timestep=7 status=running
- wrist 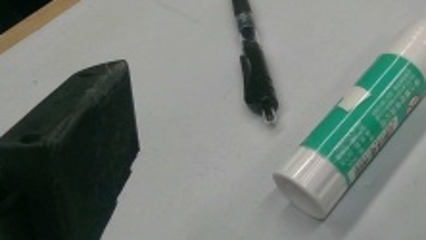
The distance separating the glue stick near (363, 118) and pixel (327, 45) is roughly 3.2 inches.
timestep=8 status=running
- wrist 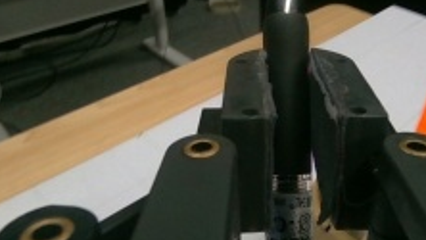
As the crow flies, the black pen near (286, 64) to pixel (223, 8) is 89.6 inches.
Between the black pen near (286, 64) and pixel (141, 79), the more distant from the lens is pixel (141, 79).
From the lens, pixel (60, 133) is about 15.7 inches away.
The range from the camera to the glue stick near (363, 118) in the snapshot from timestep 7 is 6.1 inches.
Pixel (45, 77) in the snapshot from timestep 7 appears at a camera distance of 12.7 inches.
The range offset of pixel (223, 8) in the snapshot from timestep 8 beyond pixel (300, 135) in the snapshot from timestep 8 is 86.5 inches.
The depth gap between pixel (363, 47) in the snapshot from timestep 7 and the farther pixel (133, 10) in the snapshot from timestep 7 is 5.2 inches.
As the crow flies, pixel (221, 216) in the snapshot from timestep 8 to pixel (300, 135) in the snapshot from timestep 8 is 1.9 inches.
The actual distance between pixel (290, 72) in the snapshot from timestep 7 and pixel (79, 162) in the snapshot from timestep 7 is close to 6.2 inches.
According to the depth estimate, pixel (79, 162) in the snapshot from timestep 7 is 3.3 inches from the camera.
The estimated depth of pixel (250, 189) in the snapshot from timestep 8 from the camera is 3.4 inches.
